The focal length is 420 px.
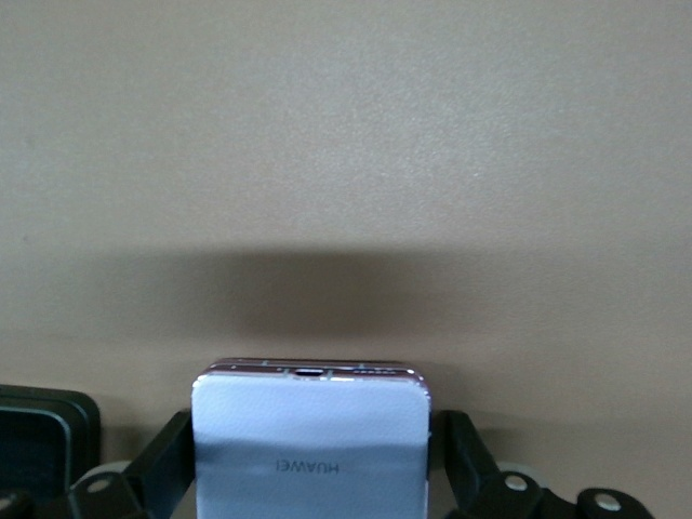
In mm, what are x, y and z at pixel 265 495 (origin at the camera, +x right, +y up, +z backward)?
(-26, -72, -129)

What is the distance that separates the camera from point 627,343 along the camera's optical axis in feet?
0.450

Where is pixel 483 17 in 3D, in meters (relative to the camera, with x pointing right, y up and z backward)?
(0.041, 0.075, -0.126)

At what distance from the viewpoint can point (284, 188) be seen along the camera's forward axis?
134mm

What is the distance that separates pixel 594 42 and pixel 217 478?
177 millimetres

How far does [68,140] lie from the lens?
5.25 inches

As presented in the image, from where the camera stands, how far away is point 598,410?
0.140 m

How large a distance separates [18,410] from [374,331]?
115 millimetres

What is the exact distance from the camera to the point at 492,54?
128mm

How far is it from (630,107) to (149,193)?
0.505ft

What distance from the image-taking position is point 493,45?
0.127 m

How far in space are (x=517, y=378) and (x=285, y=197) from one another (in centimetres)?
9.7

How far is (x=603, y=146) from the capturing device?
130 mm

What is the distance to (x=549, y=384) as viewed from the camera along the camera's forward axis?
14.0 cm

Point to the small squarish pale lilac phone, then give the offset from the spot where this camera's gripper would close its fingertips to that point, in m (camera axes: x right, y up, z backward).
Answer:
(311, 443), offset (-0.001, 0.008, 0.038)
